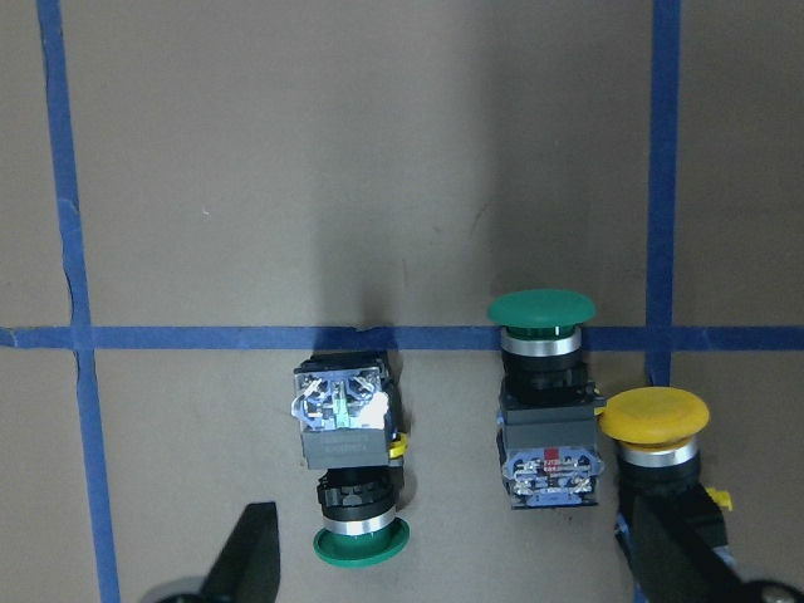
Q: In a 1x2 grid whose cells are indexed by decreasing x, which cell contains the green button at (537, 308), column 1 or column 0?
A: column 0
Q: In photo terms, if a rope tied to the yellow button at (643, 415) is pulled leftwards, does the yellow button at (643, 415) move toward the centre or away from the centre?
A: toward the centre
